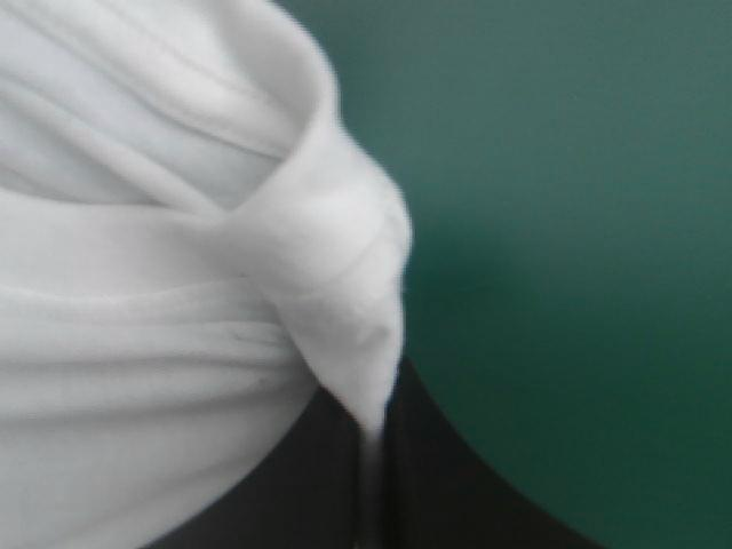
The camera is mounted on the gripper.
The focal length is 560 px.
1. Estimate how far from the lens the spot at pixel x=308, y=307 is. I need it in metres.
~0.120 m
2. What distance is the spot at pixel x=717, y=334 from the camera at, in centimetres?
~14.5 cm
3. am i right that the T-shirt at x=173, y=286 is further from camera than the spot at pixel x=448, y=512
yes
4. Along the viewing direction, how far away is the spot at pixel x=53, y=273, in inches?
~4.6 in
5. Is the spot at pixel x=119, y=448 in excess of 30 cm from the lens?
no
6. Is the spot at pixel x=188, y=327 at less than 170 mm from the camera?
yes
